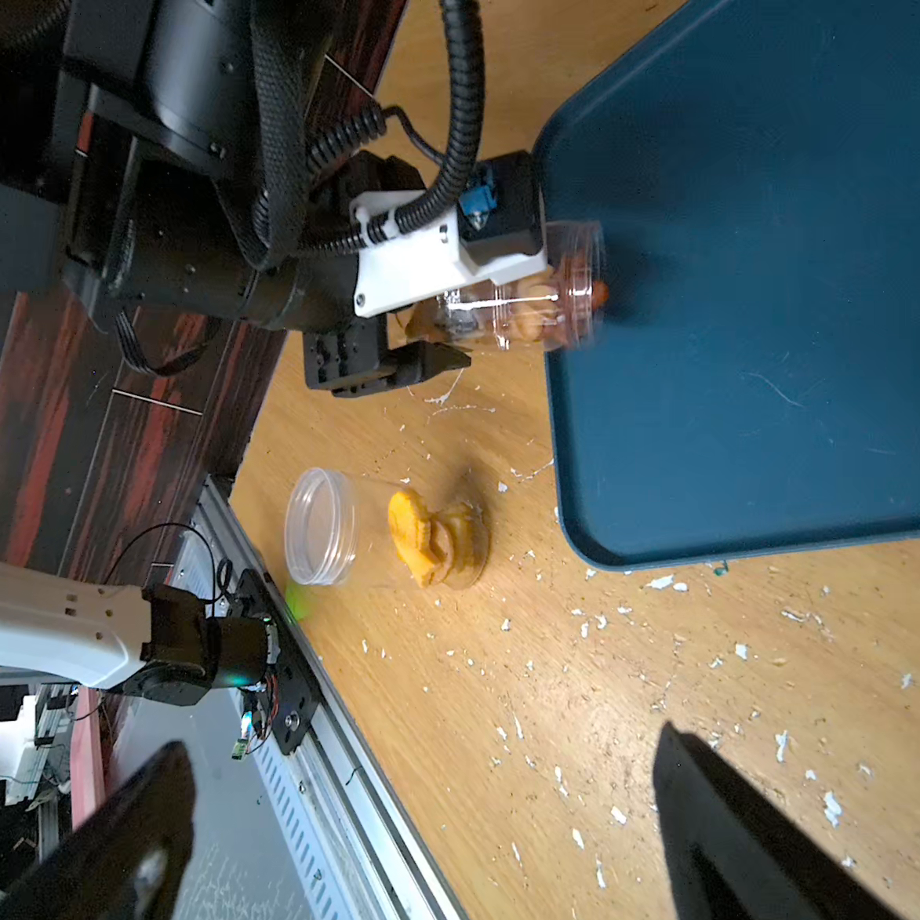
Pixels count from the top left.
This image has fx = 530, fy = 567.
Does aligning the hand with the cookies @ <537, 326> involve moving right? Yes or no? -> yes
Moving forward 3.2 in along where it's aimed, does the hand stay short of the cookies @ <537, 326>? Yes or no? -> yes
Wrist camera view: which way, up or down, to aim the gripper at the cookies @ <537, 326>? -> up
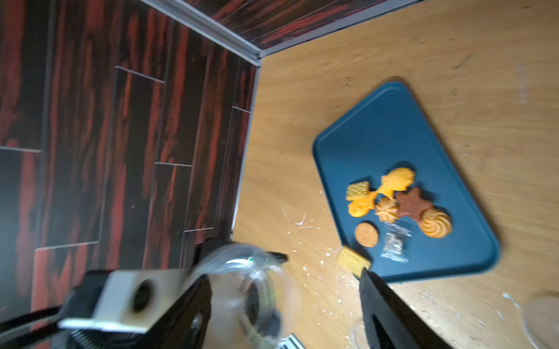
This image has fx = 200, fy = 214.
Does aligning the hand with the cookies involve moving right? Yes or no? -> yes
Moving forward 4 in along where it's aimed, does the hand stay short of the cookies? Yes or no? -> yes
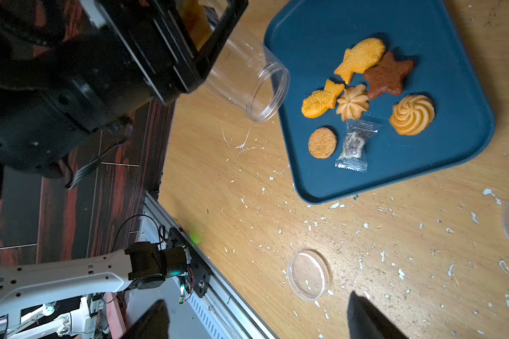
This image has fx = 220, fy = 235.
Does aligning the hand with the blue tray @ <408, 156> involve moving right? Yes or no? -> yes
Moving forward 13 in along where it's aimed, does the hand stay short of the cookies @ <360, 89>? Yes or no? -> no
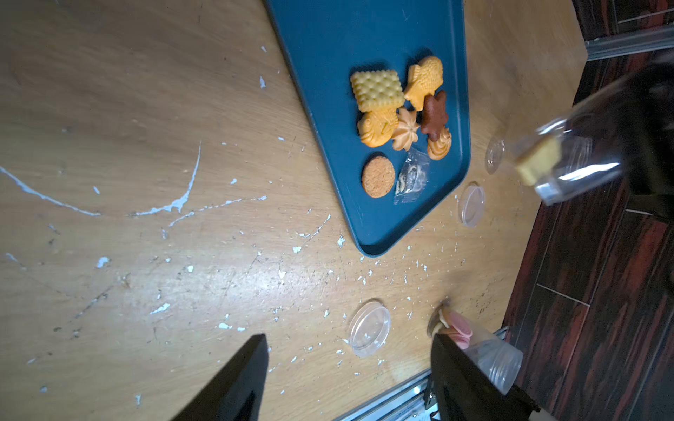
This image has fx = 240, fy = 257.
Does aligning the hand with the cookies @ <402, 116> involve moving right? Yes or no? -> yes
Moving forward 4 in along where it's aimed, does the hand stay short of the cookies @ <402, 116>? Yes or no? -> yes
